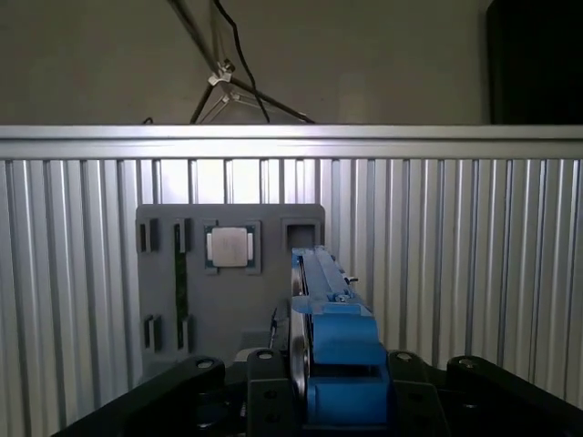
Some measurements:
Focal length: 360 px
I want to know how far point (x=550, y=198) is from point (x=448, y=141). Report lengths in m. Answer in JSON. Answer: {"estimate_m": 0.139}
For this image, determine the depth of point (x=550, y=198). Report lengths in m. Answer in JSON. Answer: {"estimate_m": 0.417}
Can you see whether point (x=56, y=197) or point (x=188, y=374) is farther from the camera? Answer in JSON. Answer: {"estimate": "point (x=56, y=197)"}
